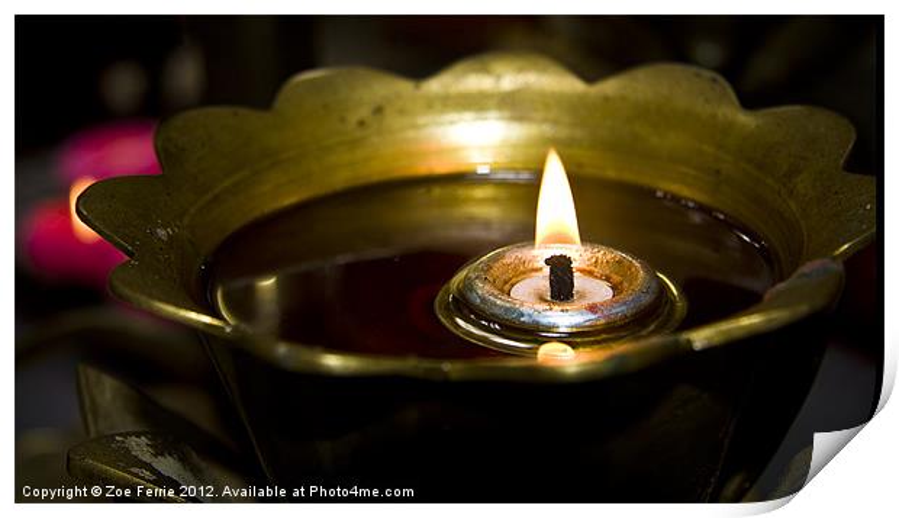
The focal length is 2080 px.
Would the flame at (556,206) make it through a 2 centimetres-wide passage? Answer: yes
